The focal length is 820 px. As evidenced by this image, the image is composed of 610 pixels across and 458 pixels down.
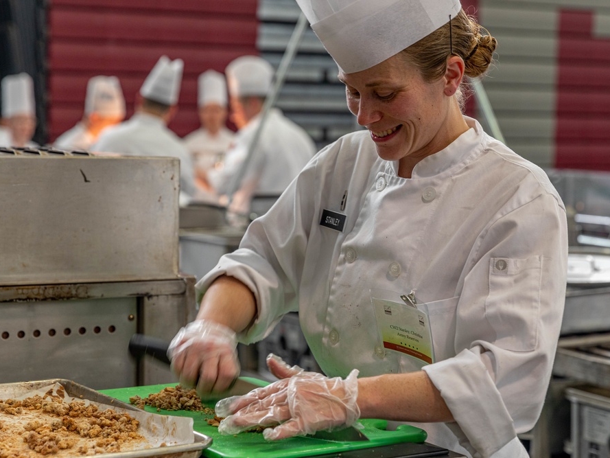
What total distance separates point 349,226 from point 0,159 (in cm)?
65

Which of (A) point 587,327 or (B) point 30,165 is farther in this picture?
(A) point 587,327

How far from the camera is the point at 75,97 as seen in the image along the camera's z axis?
19.3 ft

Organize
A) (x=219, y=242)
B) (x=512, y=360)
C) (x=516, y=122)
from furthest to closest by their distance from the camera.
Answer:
(x=516, y=122) > (x=219, y=242) > (x=512, y=360)

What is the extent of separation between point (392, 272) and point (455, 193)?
0.56 ft

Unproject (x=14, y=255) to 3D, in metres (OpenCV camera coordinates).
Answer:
(-0.54, 0.05, 1.53)

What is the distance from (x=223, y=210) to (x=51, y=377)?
81.4 inches

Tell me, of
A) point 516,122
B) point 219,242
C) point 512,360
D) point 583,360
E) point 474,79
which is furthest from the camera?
point 516,122

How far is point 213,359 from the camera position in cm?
125

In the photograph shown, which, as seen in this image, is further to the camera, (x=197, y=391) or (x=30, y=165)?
(x=30, y=165)

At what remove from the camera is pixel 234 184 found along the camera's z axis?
4.02m

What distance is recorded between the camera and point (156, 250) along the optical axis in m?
1.65

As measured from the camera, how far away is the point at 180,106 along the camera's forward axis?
6301 mm

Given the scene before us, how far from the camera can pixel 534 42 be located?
23.3 feet

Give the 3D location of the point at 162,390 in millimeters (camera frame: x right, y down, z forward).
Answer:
(-239, 272, 1385)

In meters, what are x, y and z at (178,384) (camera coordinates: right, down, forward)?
(-0.22, 0.27, 1.43)

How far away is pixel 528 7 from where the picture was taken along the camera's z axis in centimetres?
711

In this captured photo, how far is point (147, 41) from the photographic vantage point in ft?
19.6

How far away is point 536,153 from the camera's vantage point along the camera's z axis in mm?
7172

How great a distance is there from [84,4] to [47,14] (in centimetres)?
26

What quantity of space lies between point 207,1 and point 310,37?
2.69ft

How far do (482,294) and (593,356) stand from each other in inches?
42.9

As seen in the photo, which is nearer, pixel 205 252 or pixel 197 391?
pixel 197 391
